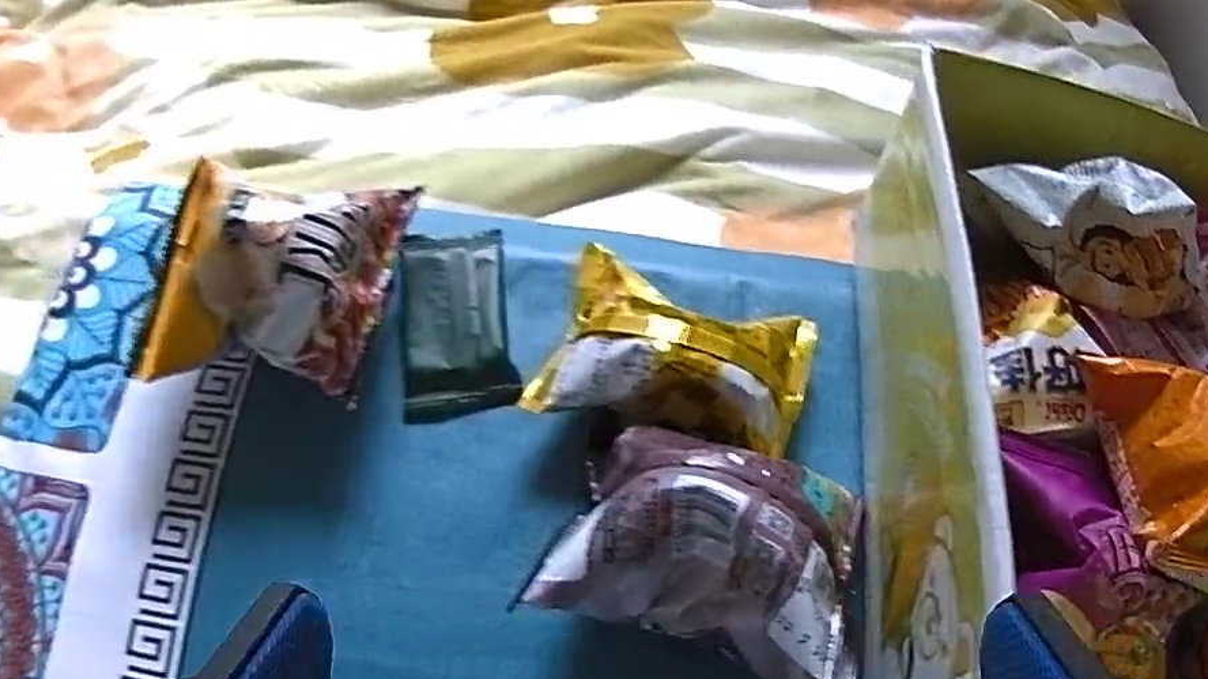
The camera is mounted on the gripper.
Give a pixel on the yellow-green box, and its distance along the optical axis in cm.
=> <920, 486>, 28.0 cm
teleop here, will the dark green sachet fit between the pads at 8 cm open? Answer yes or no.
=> yes
